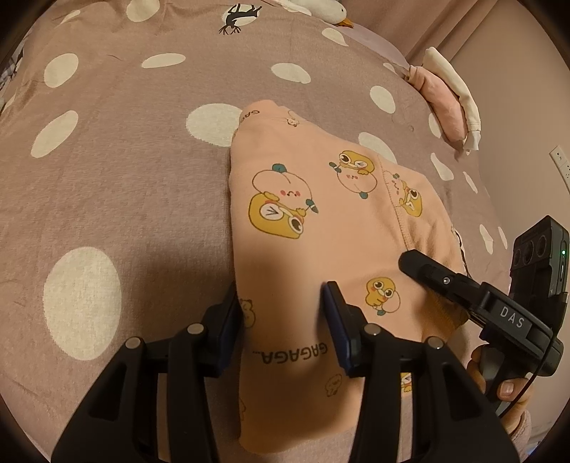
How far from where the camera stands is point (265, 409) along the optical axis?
0.238 feet

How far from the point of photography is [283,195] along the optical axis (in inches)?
4.42

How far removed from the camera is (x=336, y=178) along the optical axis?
143 mm

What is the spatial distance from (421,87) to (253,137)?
0.478 m

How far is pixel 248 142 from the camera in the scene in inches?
4.88

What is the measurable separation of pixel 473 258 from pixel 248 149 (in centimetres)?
33.6

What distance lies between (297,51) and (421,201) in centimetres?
29.7

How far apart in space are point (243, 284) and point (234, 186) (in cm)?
5.1

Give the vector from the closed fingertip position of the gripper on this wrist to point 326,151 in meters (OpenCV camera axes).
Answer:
(0.030, -0.094, 0.019)

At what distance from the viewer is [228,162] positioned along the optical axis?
14.3 centimetres

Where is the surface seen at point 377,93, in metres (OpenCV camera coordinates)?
(0.168, -0.257, 0.317)

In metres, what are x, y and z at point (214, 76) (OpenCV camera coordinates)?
(-0.081, -0.180, 0.195)

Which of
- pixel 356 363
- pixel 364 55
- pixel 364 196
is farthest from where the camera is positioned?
pixel 364 55

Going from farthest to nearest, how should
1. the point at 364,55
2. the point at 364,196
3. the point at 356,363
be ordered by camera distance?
the point at 364,55 → the point at 364,196 → the point at 356,363

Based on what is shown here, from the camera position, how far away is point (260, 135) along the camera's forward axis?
0.126m

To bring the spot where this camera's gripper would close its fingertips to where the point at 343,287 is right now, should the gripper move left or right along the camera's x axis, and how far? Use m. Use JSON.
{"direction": "right", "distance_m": 0.032}

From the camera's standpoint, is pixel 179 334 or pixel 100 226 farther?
pixel 100 226

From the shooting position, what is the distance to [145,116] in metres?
0.137

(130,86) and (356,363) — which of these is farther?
(130,86)

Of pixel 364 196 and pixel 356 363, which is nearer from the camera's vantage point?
pixel 356 363

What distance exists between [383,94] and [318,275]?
39.1 centimetres

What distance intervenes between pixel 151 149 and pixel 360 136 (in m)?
0.224

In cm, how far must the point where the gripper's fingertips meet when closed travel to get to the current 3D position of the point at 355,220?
6.2

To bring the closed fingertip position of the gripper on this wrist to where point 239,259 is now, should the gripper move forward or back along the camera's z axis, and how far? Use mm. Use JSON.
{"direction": "back", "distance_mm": 33}

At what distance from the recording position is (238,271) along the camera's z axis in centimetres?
9.6

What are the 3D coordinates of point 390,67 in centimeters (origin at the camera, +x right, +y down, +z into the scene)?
(24.8, -39.2, 36.5)

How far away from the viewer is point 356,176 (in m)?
0.151
